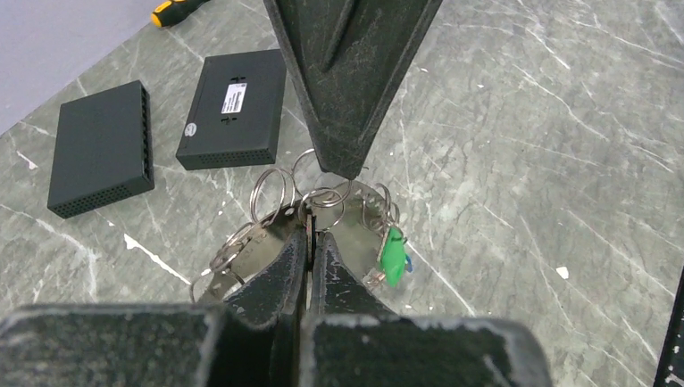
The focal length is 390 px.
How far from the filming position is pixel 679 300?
289 millimetres

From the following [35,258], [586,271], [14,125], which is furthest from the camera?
[14,125]

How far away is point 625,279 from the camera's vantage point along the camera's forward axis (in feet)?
0.984

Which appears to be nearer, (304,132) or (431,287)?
(431,287)

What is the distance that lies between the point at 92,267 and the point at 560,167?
1.480 ft

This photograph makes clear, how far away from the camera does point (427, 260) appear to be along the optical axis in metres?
0.327

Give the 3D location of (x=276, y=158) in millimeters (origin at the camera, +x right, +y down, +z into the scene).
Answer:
(-69, -37, 406)

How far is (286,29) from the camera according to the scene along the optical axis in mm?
118

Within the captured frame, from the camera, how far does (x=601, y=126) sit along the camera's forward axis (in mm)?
380

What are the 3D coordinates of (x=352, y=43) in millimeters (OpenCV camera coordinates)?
(3, -47, 119)

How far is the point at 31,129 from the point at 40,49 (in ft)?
0.347

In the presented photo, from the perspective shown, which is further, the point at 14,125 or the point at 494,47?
the point at 14,125

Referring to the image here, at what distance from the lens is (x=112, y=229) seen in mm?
380

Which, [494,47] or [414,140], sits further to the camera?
[494,47]

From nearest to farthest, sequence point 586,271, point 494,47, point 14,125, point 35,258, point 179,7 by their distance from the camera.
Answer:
point 586,271 < point 35,258 < point 494,47 < point 14,125 < point 179,7

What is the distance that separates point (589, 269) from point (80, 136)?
0.520m

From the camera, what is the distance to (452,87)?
431 mm

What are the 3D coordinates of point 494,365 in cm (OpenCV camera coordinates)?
(1.2, 1.4, 3.1)

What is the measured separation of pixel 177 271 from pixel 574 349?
327mm

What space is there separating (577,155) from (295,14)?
0.342 meters

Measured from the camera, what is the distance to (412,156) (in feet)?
1.268

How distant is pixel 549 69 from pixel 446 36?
0.417 feet

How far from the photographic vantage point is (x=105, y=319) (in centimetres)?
3.3
